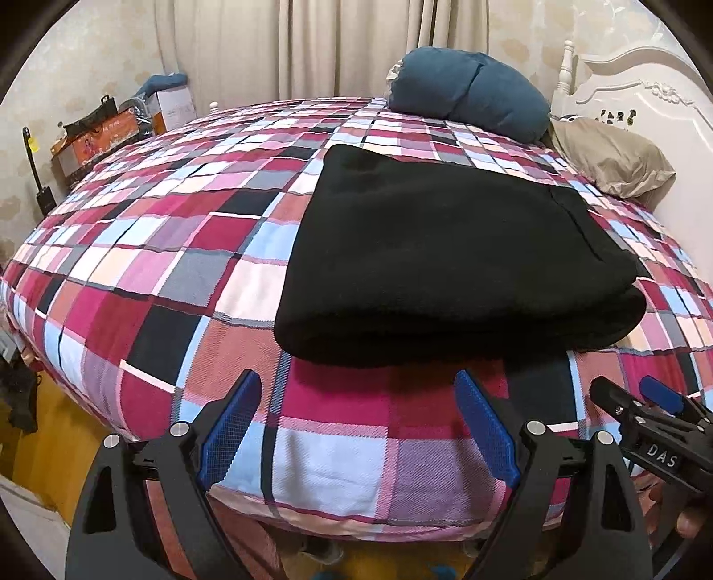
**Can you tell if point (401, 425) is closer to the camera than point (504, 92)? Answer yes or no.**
Yes.

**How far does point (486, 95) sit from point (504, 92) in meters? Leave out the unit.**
0.064

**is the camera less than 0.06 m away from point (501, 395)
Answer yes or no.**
No.

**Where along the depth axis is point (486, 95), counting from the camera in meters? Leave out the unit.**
0.575

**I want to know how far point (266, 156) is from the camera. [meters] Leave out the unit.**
0.396

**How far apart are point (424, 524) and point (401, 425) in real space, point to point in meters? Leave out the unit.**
0.065

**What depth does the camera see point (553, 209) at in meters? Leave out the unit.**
0.200

